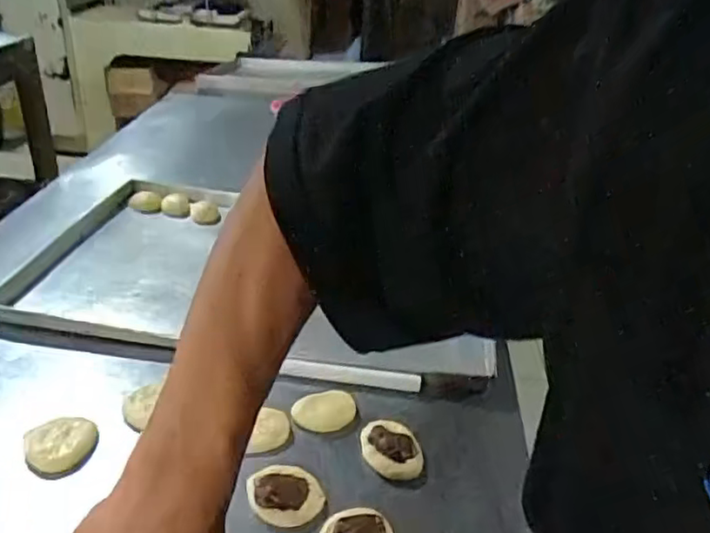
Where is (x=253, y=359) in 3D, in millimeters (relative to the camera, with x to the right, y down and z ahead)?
(-55, 50, 332)

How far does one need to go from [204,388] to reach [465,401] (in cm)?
51.2

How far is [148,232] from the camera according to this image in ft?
3.62

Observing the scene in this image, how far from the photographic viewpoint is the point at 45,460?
654 millimetres

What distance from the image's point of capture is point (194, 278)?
0.97 m

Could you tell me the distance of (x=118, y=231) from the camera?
1.09m

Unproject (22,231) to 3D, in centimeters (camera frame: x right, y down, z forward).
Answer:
(-61.2, -6.5, 112.9)

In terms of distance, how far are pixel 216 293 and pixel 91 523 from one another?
132mm

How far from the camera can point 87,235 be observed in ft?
3.60

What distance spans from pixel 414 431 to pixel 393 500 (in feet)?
0.30

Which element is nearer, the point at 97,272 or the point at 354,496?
the point at 354,496

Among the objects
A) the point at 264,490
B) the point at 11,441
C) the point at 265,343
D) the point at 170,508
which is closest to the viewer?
the point at 170,508

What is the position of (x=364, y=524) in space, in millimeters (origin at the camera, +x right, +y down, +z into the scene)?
(9, 253, 601)

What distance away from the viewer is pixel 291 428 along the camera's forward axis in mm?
708

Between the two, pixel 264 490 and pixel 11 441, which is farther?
pixel 11 441

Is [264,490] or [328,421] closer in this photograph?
[264,490]

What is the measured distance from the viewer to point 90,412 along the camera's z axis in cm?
72.2

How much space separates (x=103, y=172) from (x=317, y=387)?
0.90 meters

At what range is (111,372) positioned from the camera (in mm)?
795

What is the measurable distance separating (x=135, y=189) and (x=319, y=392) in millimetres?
628

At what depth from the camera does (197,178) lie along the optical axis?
5.274 feet

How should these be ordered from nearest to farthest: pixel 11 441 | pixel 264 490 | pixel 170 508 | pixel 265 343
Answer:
pixel 170 508
pixel 265 343
pixel 264 490
pixel 11 441

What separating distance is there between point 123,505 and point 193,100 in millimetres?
1618
